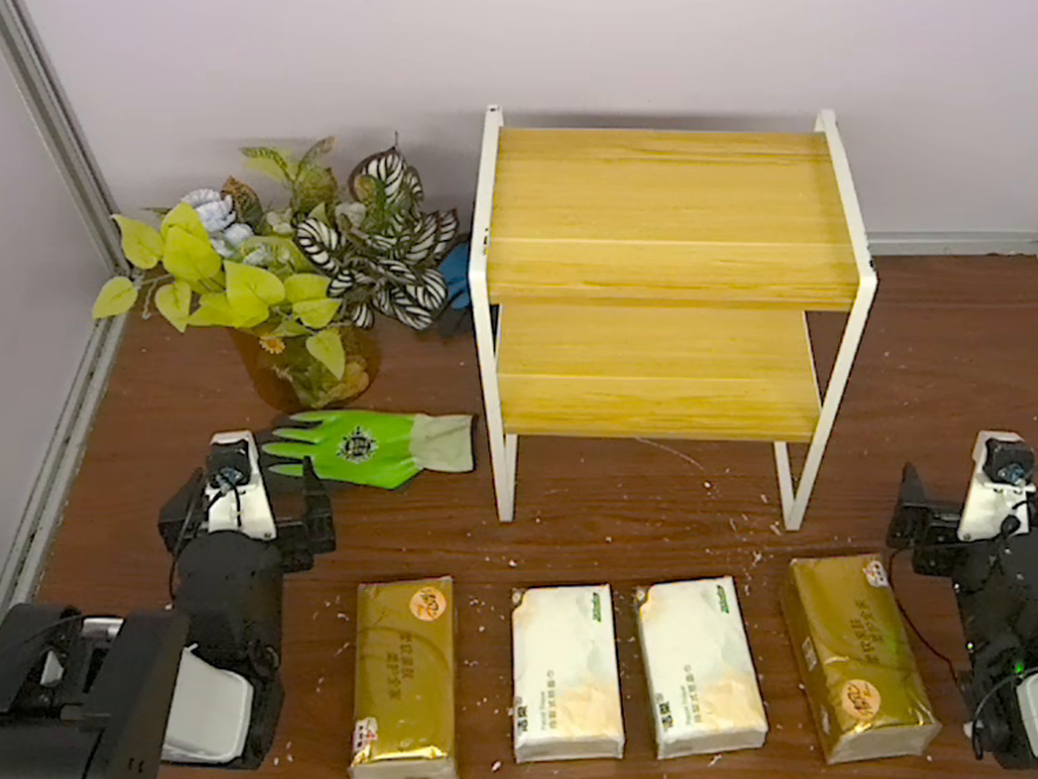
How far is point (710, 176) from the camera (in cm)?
84.8
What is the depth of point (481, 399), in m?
0.84
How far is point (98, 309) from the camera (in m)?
0.91
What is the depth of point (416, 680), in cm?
81.8
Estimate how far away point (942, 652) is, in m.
0.82
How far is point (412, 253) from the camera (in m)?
0.93
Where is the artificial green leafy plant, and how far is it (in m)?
(298, 244), 0.845 m
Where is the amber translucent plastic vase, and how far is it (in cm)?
(292, 366), 102.9 cm
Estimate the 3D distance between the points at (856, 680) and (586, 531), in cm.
28.9
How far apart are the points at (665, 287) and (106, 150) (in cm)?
75.5
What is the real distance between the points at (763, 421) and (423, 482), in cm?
35.4
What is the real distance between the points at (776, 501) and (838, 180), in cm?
36.5
